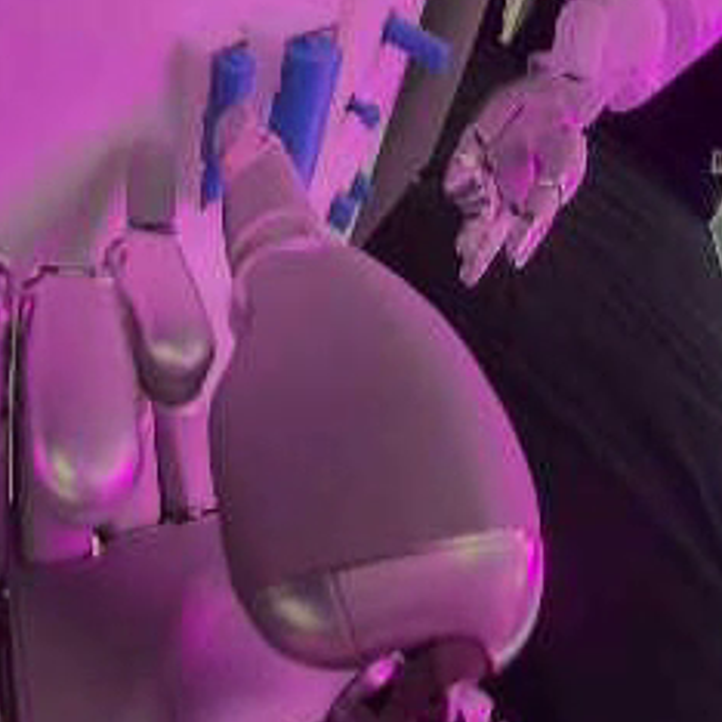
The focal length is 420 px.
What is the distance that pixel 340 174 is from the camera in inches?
11.99

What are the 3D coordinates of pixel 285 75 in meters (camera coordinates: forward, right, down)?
(0.142, -0.025, -0.087)

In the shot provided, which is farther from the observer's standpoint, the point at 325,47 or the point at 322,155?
the point at 322,155

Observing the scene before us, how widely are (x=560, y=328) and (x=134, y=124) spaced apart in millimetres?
1367

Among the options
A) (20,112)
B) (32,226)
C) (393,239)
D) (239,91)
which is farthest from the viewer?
(393,239)

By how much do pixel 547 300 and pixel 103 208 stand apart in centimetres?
138.6

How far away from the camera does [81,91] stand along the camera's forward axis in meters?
0.085

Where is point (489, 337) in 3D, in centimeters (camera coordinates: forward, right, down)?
(114.2, 35.0, -4.3)

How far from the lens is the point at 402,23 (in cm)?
22.9

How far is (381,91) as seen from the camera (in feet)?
0.977

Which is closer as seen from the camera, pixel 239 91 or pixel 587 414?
pixel 239 91

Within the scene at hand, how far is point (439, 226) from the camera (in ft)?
4.116

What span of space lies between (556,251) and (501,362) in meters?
0.569

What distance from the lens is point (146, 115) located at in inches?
4.41

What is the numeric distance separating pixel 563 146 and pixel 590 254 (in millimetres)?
1426

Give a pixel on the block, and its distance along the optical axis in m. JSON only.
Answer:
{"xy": [303, 100], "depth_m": 0.149}

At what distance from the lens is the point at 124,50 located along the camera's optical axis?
0.299 ft

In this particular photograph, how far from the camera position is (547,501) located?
101.4 cm
